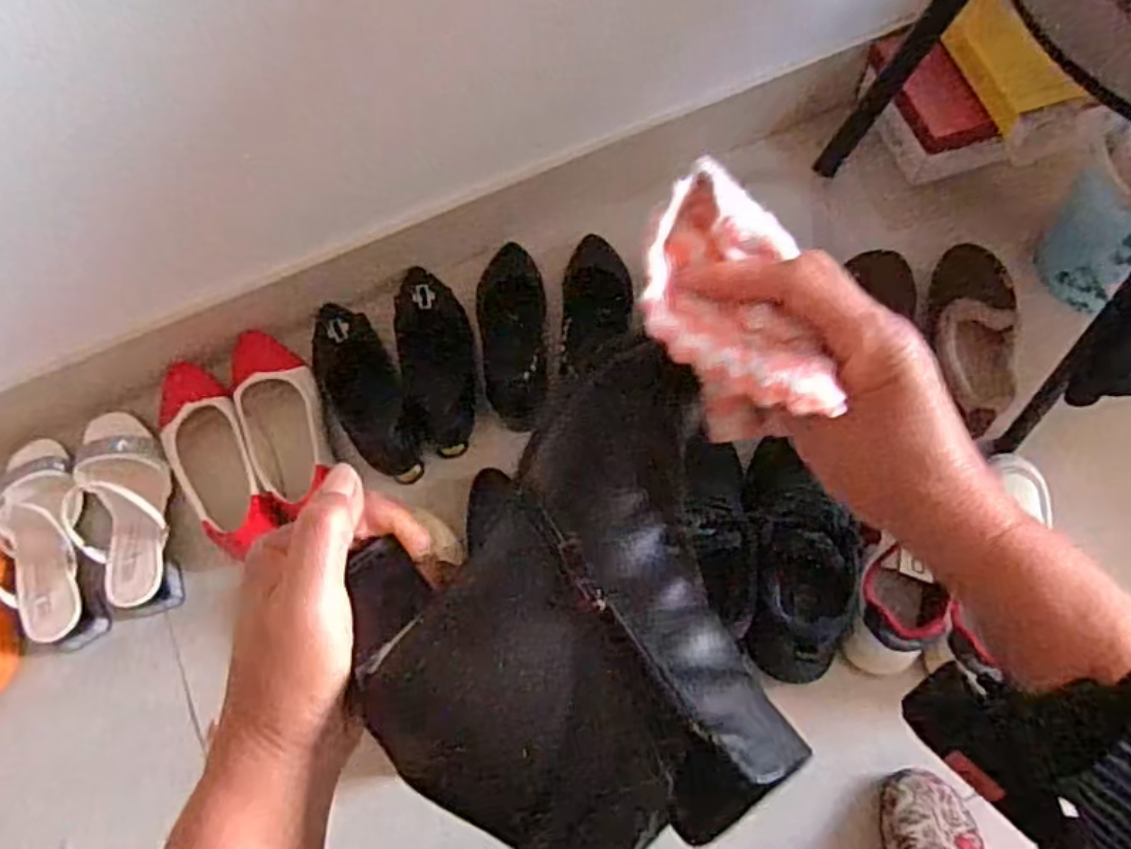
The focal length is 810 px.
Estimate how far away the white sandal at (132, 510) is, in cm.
85.5
